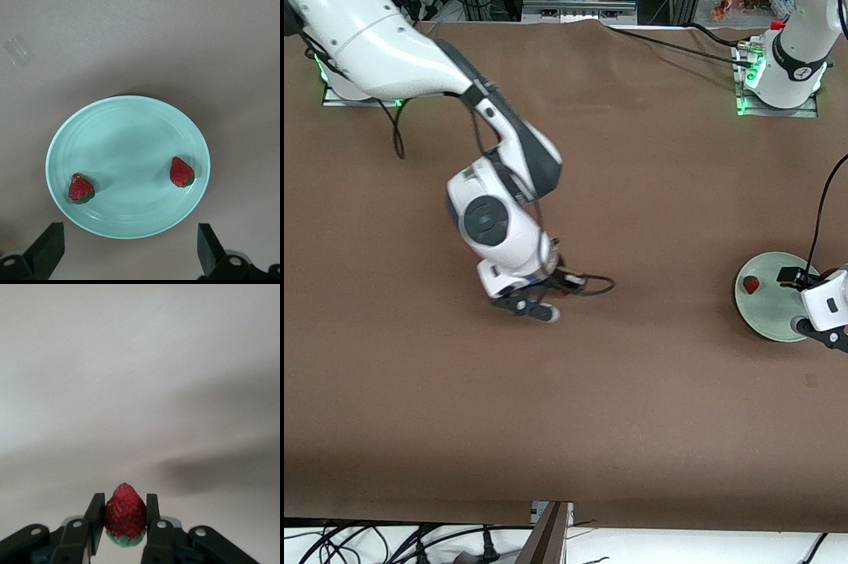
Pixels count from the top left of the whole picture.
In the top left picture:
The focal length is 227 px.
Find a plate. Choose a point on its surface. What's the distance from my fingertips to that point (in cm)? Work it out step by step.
Where the fingertips would meet: at (131, 228), depth ≈ 16.4 cm
Plate: at (127, 140), depth ≈ 28.0 cm
Ahead = object depth - fingertip depth = 28.0 - 16.4 = 11.6 cm
Right of the fingertips ≈ -1.2 cm
Down from the fingertips ≈ -6.4 cm
Straight-line distance = sqrt(ahead^2 + right^2 + down^2) = sqrt(11.6^2 + (-1.2)^2 + (-6.4)^2) = 13.3 cm
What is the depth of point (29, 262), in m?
0.110
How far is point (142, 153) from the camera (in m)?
0.288
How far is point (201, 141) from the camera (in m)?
0.265
